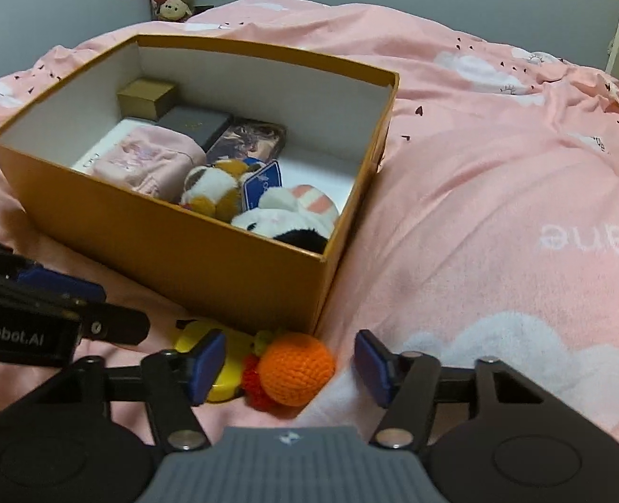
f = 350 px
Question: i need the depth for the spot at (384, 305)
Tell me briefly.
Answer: About 18.7 cm from the camera.

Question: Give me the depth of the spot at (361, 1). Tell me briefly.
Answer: Looks like 155.9 cm.

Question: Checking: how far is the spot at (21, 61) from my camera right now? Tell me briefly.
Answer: Its depth is about 96.8 cm.

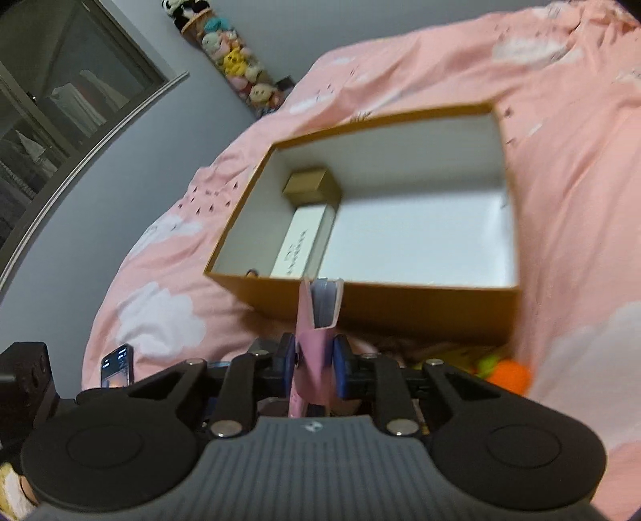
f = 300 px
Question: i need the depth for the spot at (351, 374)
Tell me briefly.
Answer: About 9.5 cm from the camera.

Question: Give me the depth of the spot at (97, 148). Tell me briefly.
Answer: Looks like 109.3 cm.

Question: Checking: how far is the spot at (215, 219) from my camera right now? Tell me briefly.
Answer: Its depth is about 59.8 cm.

